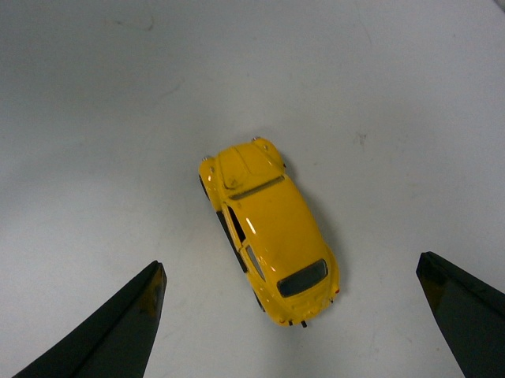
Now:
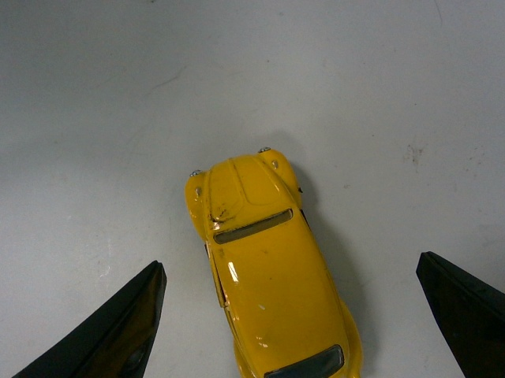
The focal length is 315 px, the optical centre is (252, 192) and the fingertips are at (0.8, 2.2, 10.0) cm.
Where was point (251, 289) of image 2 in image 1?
[263, 226]
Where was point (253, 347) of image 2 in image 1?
[267, 264]
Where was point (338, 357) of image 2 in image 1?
[324, 269]
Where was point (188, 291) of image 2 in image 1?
[205, 249]
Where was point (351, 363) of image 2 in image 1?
[332, 275]
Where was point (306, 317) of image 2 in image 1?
[301, 241]
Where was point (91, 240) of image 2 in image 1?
[122, 218]
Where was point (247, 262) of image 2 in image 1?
[258, 209]
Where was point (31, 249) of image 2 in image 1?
[71, 230]
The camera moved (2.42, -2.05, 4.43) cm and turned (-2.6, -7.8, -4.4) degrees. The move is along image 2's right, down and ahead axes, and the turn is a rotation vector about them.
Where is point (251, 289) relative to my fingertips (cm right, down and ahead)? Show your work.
Match in image 1: (263, 226)
Lens distortion: small
Corrected for the turn = (263, 226) rotated by (2.6, 7.8, 4.4) degrees = (304, 214)
Shift in y = 214 - 289 = -75 px
Pixels from centre = 214 - 192 = 22 px
Depth = (focal length * move down - pixels from centre * move ahead) / shift = (315 * (-2.05) - 22 * 4.43) / (-75) = (-645.75 - 97.46) / (-75) = -743.21 / (-75) = 9.9 cm
Right of the camera = (x - centre x) * depth / focal length = (251 - 252) * 9.9 / 315 = 0.0 cm
Down from the camera = (y - centre y) * depth / focal length = (289 - 192) * 9.9 / 315 = 3.0 cm
From the fingertips = (right, down, depth) - fingertips = (0.0, 3.0, 9.9) - (0.8, 2.2, 10.0) = (-0.8, 0.8, -0.1) cm
Between the fingers? yes
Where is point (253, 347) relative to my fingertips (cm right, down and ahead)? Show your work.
Match in image 1: (267, 264)
Lens distortion: small
Corrected for the turn = (267, 264) rotated by (2.6, 7.8, 4.4) degrees = (305, 253)
Shift in y = 253 - 347 = -94 px
Pixels from centre = 253 - 192 = 61 px
Depth = (focal length * move down - pixels from centre * move ahead) / shift = (315 * (-2.05) - 61 * 4.43) / (-94) = (-645.75 - 270.23) / (-94) = -915.98 / (-94) = 9.7 cm
Right of the camera = (x - centre x) * depth / focal length = (253 - 252) * 9.7 / 315 = 0.0 cm
Down from the camera = (y - centre y) * depth / focal length = (347 - 192) * 9.7 / 315 = 4.8 cm
From the fingertips = (right, down, depth) - fingertips = (0.0, 4.8, 9.7) - (0.8, 2.2, 10.0) = (-0.8, 2.6, -0.3) cm
Between the fingers? no
